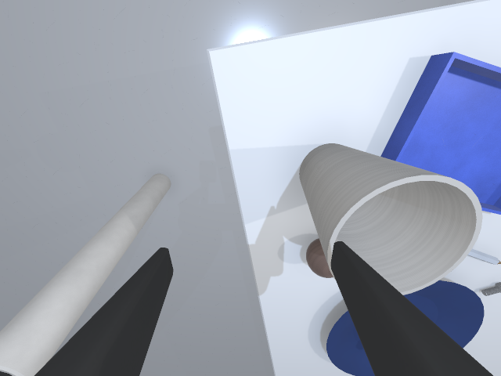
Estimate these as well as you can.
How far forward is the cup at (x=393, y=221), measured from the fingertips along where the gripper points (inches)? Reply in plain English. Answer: 2.3 inches or so.
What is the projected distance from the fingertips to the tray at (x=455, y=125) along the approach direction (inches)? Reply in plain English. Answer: 5.0 inches more.
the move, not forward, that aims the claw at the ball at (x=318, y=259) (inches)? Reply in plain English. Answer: Correction is 2.8 inches right and 3.5 inches down.
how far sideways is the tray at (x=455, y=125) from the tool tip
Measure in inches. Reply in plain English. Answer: That's 7.6 inches right.
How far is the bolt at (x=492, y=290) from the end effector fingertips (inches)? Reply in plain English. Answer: 15.6 inches away.
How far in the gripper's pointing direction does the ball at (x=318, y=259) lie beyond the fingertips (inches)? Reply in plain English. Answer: Something like 3.6 inches.
